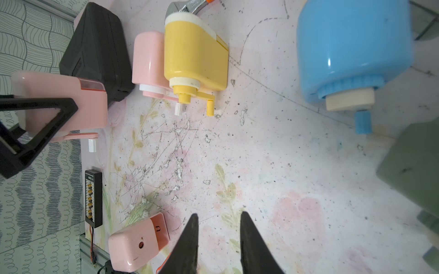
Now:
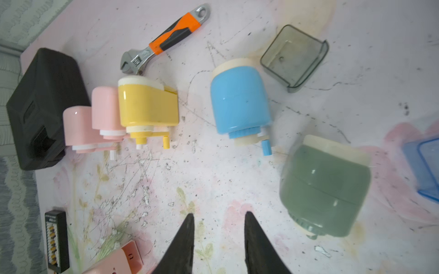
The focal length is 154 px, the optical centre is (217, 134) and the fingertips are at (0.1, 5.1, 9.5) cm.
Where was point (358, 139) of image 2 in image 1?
out of view
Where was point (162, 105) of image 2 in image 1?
[212, 58]
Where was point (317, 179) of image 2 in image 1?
out of view
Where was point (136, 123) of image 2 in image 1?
[182, 73]
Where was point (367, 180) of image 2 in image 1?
out of view
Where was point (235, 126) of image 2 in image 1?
[341, 69]
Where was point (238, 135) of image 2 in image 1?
[339, 88]
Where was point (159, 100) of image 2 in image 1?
[209, 51]
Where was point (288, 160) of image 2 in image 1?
[393, 146]
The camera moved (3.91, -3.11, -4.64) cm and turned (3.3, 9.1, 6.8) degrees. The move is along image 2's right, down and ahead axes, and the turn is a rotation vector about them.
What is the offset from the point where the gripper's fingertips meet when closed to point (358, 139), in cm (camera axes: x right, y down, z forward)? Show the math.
In image 1: out of view, so can't triangulate
Estimated depth: about 17.6 cm
Right of the camera: about 16.3 cm
Down from the camera: about 0.6 cm
From the fingertips = (right, down, depth) - fingertips = (16.3, 0.6, 17.6) - (0.1, 5.1, 9.5) = (16.2, -4.5, 8.1) cm
Between the fingers? no
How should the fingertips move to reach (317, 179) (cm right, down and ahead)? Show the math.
In image 1: out of view, so can't triangulate
Estimated depth: about 12.0 cm
Right of the camera: about 7.8 cm
Down from the camera: about 3.3 cm
From the fingertips = (right, down, depth) - fingertips = (7.8, 3.3, 12.0) - (0.1, 5.1, 9.5) = (7.7, -1.8, 2.5) cm
Between the fingers? no
